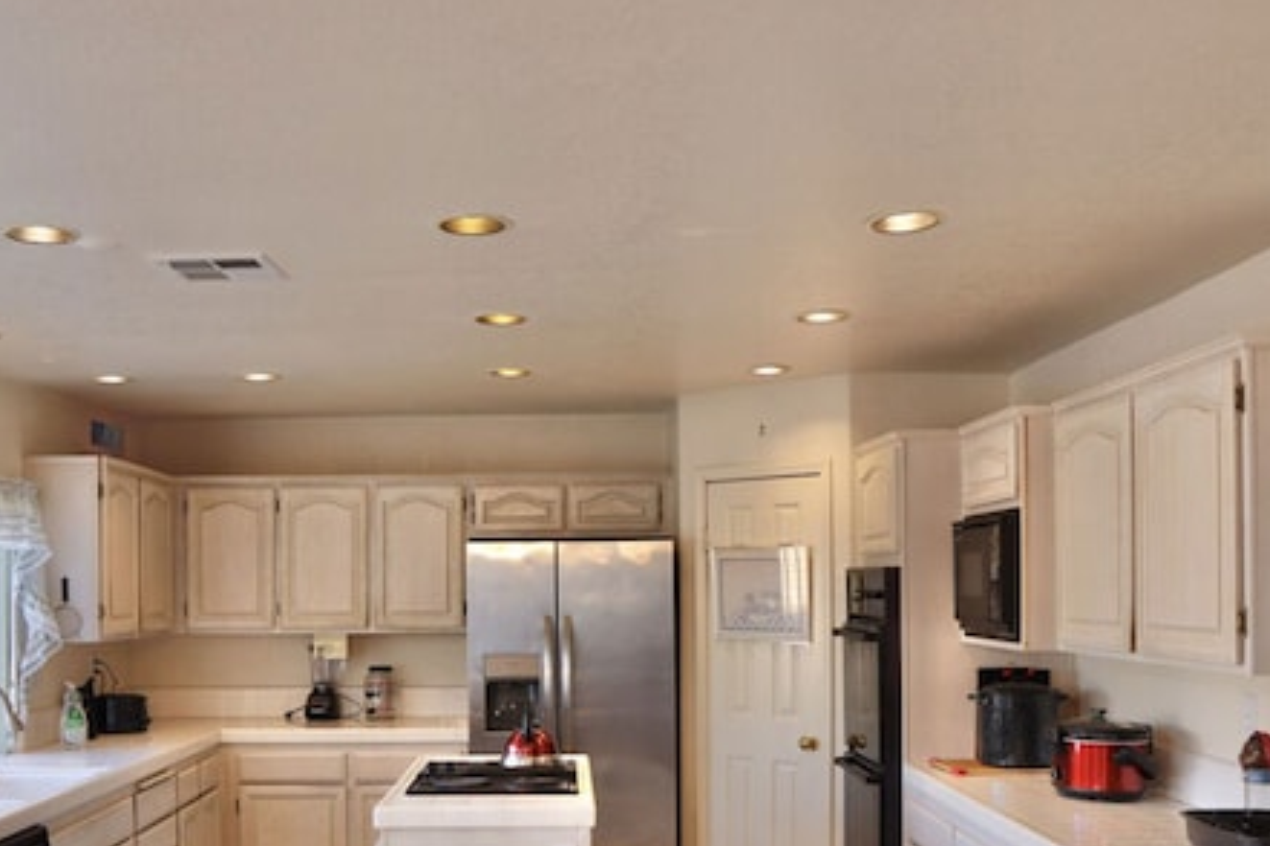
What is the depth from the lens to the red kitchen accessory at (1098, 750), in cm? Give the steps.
Edges: (1051, 764), (1158, 764)
Physical span parallel to the image plane ≈ 30.0 cm
Span in the image = 1158 − 1051 = 107 px
Focal length ≈ 1130 px
Depth = focal length × physical span / span in the image = 1130 × 30.0 / 107 = 316.8 cm
